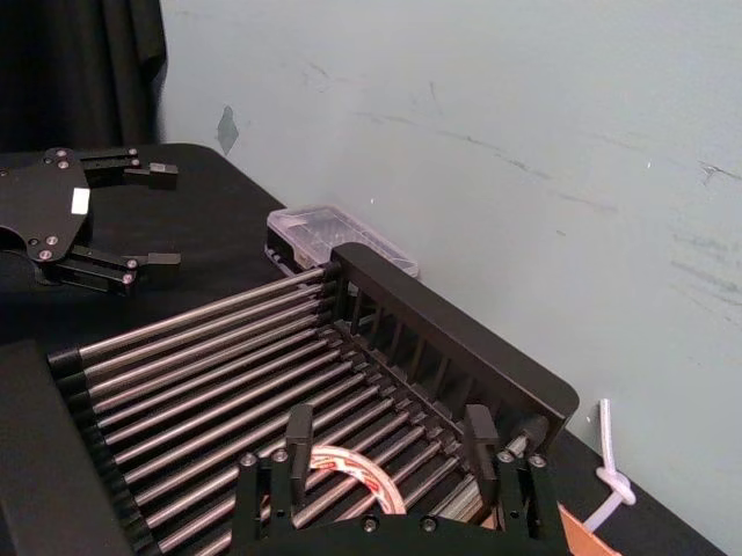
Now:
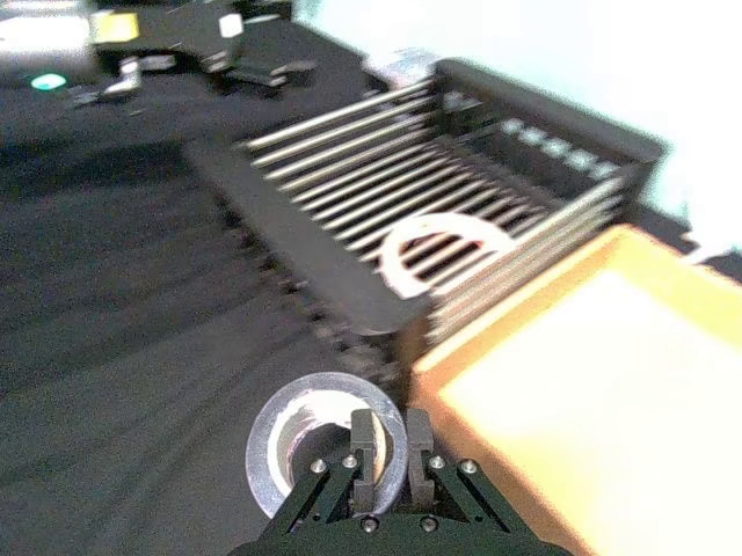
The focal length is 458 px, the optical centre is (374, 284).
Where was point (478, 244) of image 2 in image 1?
[366, 487]
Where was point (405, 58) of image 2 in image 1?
[311, 221]
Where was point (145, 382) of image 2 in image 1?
out of view
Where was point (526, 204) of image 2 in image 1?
[424, 425]
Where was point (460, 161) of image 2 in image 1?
[356, 357]
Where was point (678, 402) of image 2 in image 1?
out of view
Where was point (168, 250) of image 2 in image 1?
out of view
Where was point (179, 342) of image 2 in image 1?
out of view
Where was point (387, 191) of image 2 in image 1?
[266, 393]
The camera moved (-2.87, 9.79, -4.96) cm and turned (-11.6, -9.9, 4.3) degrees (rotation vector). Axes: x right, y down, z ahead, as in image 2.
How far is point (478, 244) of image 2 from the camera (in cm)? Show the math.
Same point in image 1: (366, 487)
Lens distortion: small
With the camera's turn undone = (366, 487) rotated by (11.6, 9.9, -4.3) degrees = (455, 383)
Disparity in y = 383 − 244 = 139 px
Pixels from centre = 383 − 284 = 99 px
Depth = (focal length × move down − pixels from centre × move ahead) / disparity = (458 × 9.79 − 99 × (-4.96)) / 139 = (4483.82 − (-491.04)) / 139 = 4974.86 / 139 = 35.8 cm
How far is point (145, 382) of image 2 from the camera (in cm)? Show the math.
Same point in image 1: out of view, so can't triangulate
Estimated depth ≈ 28.1 cm
